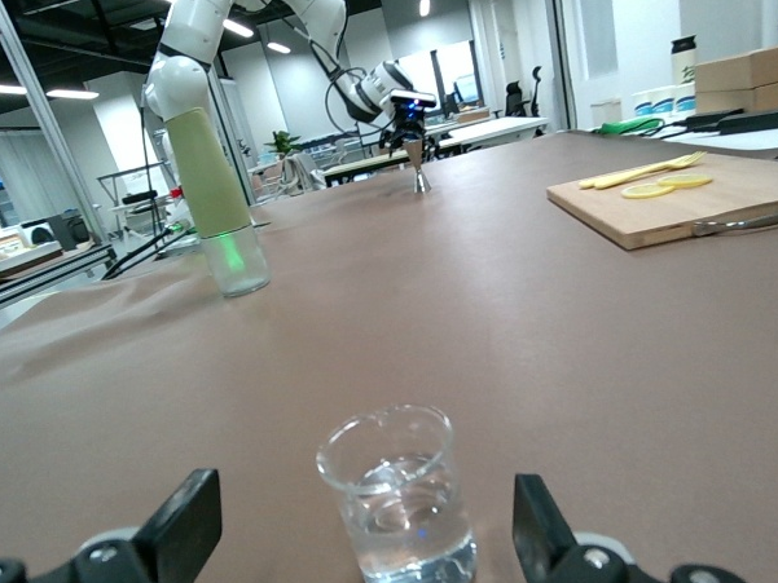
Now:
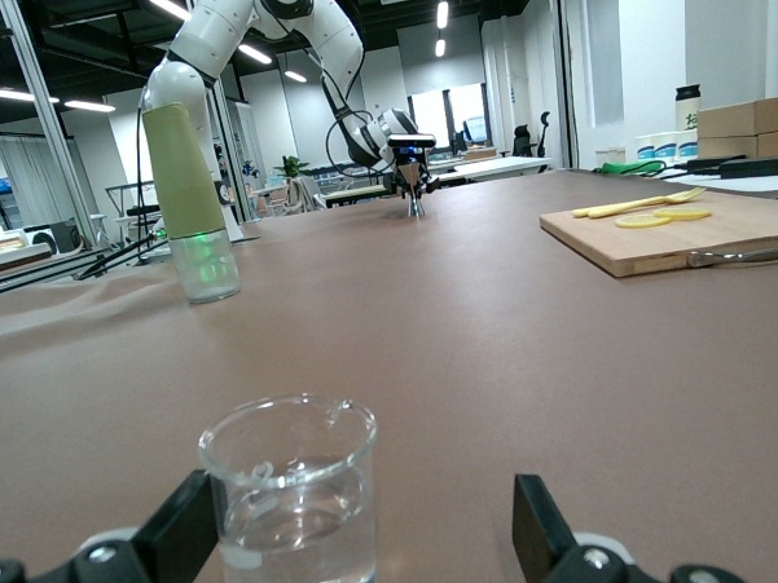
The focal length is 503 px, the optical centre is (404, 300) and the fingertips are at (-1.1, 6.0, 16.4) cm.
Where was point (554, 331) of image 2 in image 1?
[577, 307]
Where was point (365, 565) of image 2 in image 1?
[461, 535]
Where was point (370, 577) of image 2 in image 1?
[466, 543]
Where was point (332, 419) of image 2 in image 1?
[416, 422]
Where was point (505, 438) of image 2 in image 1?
[549, 409]
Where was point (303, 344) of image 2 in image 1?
[346, 333]
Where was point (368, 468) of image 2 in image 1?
[451, 460]
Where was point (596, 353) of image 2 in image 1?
[617, 326]
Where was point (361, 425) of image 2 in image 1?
[439, 425]
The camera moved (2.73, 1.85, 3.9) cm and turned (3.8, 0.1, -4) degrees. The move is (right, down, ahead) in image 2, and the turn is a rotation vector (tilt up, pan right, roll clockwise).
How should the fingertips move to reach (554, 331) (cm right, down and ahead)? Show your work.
Match in image 1: (577, 307)
Lens distortion: small
With the camera's turn undone = (577, 307) rotated by (-3.8, -0.1, 4) degrees = (575, 352)
Parallax in x = 575 - 554 = 21 px
Pixels from centre = 575 - 404 = 171 px
Depth = (focal length * move right - pixels from centre * move ahead) / parallax = (503 * 2.73 - 171 * 3.9) / 21 = (1373.19 - 666.9) / 21 = 706.29 / 21 = 33.6 cm
Right of the camera = (x - centre x) * depth / focal length = (554 - 404) * 33.6 / 503 = 10.0 cm
Down from the camera = (y - centre y) * depth / focal length = (331 - 300) * 33.6 / 503 = 2.1 cm
Offset = (right, down, depth) - fingertips = (10.0, 2.1, 33.6) - (-1.1, 6.0, 16.4) = (11.1, -3.9, 17.2) cm
Between the fingers? no
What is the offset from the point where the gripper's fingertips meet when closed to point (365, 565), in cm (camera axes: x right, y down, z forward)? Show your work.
Match in image 1: (461, 535)
Lens distortion: small
With the camera's turn undone = (461, 535) rotated by (-3.8, -0.1, 4) degrees = (444, 580)
Parallax in x = 444 - 365 = 79 px
Pixels from centre = 444 - 404 = 40 px
Depth = (focal length * move right - pixels from centre * move ahead) / parallax = (503 * 2.73 - 40 * 3.9) / 79 = (1373.19 - 156) / 79 = 1217.19 / 79 = 15.4 cm
Right of the camera = (x - centre x) * depth / focal length = (365 - 404) * 15.4 / 503 = -1.2 cm
Down from the camera = (y - centre y) * depth / focal length = (565 - 300) * 15.4 / 503 = 8.1 cm
Offset = (right, down, depth) - fingertips = (-1.2, 8.1, 15.4) - (-1.1, 6.0, 16.4) = (-0.1, 2.1, -1.0) cm
Between the fingers? no
